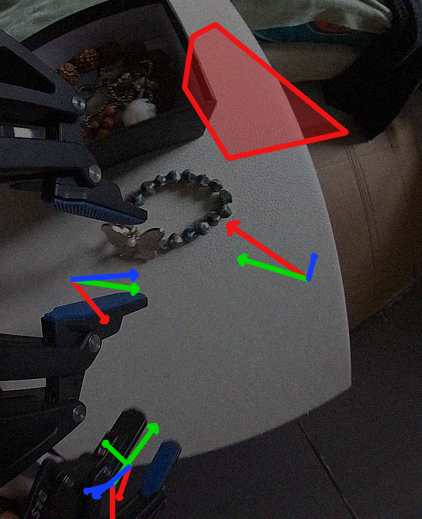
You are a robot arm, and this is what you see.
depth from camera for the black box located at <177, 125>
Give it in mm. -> About 114 millimeters.
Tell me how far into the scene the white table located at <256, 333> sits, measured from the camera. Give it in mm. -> About 188 millimeters.
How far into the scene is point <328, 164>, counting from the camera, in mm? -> About 626 millimeters.
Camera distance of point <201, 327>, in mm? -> About 180 millimeters.
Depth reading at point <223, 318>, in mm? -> About 181 millimeters.
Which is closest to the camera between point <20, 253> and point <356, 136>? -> Point <20, 253>.
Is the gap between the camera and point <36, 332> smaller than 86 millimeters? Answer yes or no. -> No.
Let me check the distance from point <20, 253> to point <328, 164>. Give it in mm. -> About 750 millimeters.
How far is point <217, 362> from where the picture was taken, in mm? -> About 188 millimeters.
